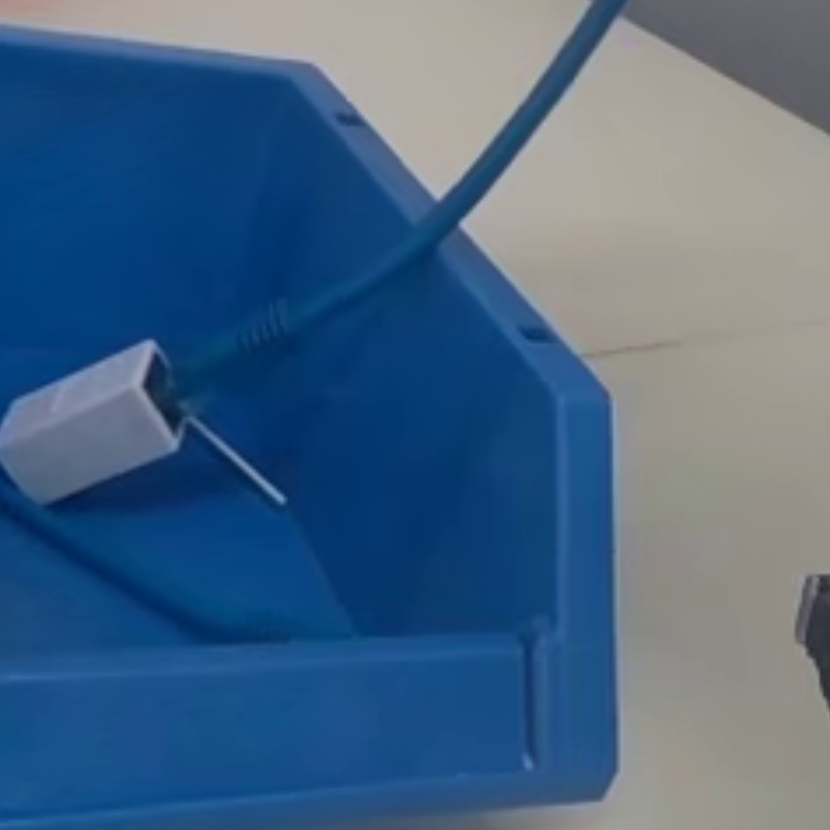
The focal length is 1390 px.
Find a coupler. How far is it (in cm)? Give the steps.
Pixel: (96, 422)
Opposite edges: (3, 468), (165, 394)
Apparent span = sqrt((165 - 3)^2 + (468 - 394)^2) = 178 px
Actual span: about 3.9 cm
Depth = focal length * actual span / apparent span = 1390 * 3.9 / 178 = 30.5 cm
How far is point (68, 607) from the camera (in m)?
0.277
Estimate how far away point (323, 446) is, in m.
0.296
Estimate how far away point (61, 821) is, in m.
0.192
